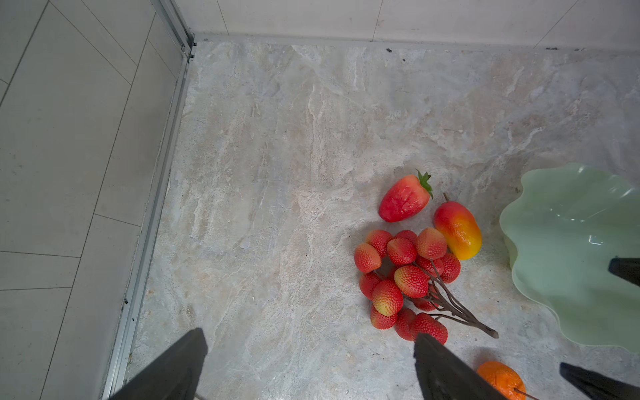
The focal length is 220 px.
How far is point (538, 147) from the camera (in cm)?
38.3
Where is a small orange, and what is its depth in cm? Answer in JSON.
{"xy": [501, 377], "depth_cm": 28.0}
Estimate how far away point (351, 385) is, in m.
0.303
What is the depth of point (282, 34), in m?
0.448
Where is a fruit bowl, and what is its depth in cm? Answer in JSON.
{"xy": [570, 225], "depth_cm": 34.8}
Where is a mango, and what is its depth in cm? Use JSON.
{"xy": [454, 221], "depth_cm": 31.8}
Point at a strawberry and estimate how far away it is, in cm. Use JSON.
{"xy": [407, 196], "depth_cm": 32.9}
